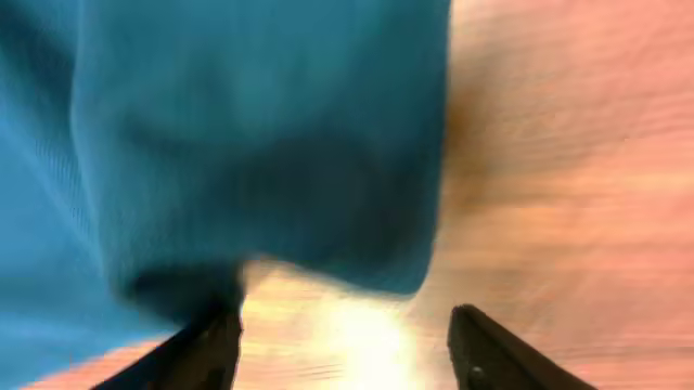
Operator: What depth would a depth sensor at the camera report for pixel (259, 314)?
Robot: 14.8 centimeters.
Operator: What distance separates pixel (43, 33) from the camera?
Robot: 12.2 centimeters.
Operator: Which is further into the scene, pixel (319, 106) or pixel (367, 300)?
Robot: Pixel (367, 300).
